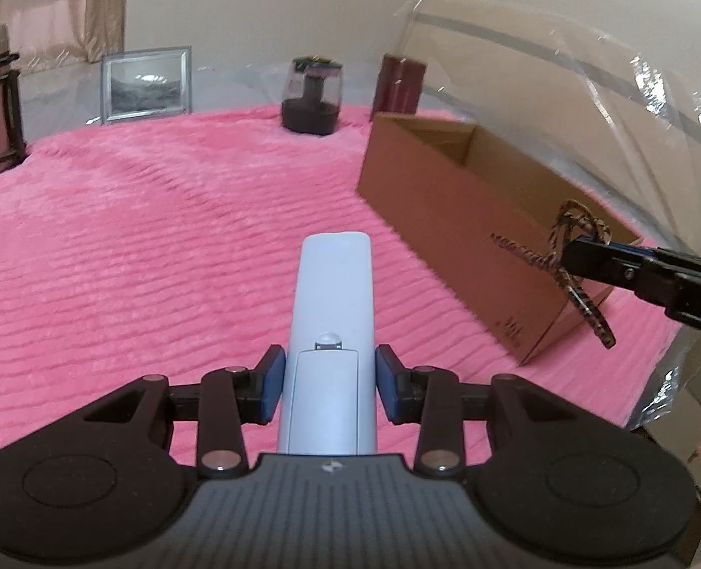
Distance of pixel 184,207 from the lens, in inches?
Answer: I'd estimate 17.3 in.
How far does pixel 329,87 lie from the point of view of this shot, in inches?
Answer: 26.8 in.
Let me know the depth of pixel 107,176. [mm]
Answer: Somewhere near 461 mm.
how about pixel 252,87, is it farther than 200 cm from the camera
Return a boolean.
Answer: false
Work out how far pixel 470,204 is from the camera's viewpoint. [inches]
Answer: I'd say 14.0 in.
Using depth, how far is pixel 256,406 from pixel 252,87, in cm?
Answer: Looks like 110.8 cm.
